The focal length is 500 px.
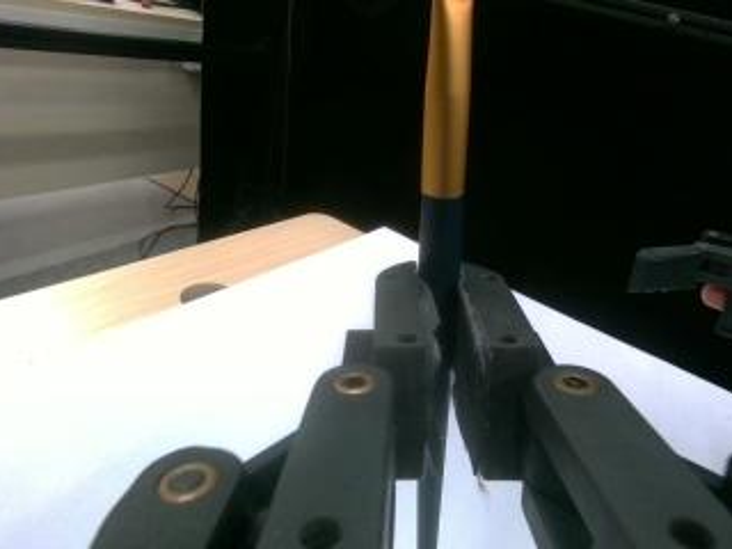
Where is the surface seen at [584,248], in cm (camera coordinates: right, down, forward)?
(49.2, -5.9, 109.1)

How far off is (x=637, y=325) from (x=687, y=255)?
0.915m

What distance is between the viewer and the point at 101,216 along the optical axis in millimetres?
1829

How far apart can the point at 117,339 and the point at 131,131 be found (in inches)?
57.35

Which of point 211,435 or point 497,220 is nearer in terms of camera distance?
point 211,435

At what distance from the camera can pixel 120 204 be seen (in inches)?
75.26

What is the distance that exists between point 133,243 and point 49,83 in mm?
672

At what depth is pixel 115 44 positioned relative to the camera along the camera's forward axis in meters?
0.995

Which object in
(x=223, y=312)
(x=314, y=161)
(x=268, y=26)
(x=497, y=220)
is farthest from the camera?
(x=314, y=161)

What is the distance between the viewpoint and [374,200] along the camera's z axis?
54.66 inches

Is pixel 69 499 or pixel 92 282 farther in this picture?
pixel 92 282

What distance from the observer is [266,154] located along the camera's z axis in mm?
1510

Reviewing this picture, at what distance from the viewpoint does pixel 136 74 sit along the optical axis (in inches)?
59.98

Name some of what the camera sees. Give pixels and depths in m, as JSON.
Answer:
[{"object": "thin brush", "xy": [442, 138], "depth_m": 0.080}]

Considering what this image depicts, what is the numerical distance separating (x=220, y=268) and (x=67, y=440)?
0.797ft

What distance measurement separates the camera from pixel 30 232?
160.0 cm

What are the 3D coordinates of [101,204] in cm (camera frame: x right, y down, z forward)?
(-96.2, -25.5, 185.1)

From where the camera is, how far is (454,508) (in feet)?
0.928
